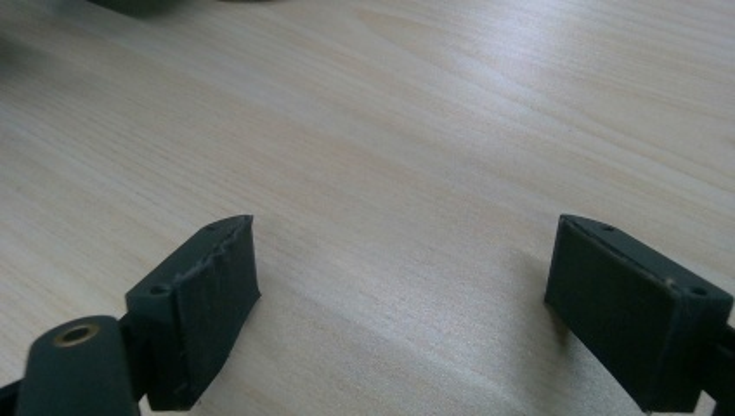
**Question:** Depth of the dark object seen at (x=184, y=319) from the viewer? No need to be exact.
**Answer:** 7 cm

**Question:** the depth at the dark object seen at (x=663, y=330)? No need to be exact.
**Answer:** 7 cm

